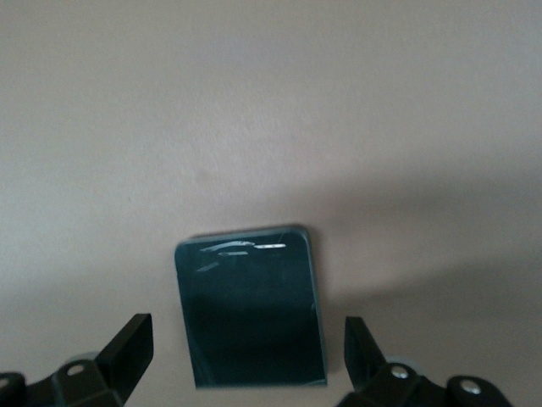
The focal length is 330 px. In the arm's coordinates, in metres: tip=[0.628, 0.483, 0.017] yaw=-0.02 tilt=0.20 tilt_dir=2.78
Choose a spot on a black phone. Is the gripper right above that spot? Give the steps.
Black phone: pixel (250, 306)
Spot straight below the gripper: (255, 318)
Offset right in the image ≈ -0.002 m
Offset up in the image ≈ 0.006 m
Image right, in the arm's axes = (cos(yaw), sin(yaw)) = (cos(-0.02), sin(-0.02)) = (1.000, -0.020)
Image up, in the arm's axes = (-sin(yaw), cos(yaw)) = (0.020, 1.000)
Move = offset right × image right + offset up × image up = -0.002 × (1.000, -0.020) + 0.006 × (0.020, 1.000) = (-0.002, 0.006) m
New position = tip + move = (0.628, 0.483) + (-0.002, 0.006) = (0.626, 0.489) m
Distance to move = √((-0.002)² + 0.006²) = 0.006 m
Lined up (within 0.02 m)? 0.006 < 0.02, so yes
